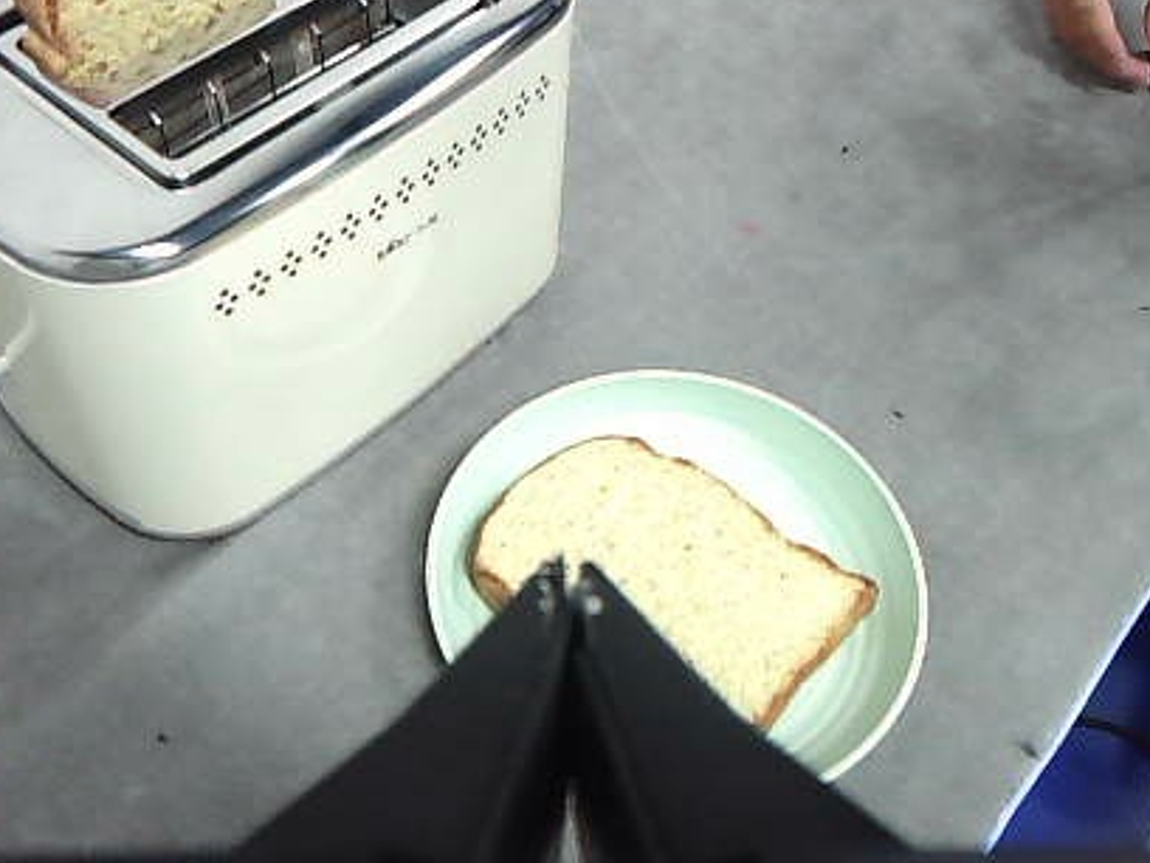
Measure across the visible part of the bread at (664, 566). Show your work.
True size ≈ 14.9 cm
Endpoints: (504, 495), (839, 645)
Size in pixels = √((839 - 504)² + (645 - 495)²) = 367 px
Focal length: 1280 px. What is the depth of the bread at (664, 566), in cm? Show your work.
Depth = focal length · true size / size in pixels = 1280 · 14.9 / 367 = 52.0 cm
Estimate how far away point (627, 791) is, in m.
0.088
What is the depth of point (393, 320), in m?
0.516
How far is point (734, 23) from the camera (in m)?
0.792
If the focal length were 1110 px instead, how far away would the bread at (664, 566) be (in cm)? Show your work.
Depth = focal length · true size / size in pixels = 1110 · 14.9 / 367 = 45.1 cm
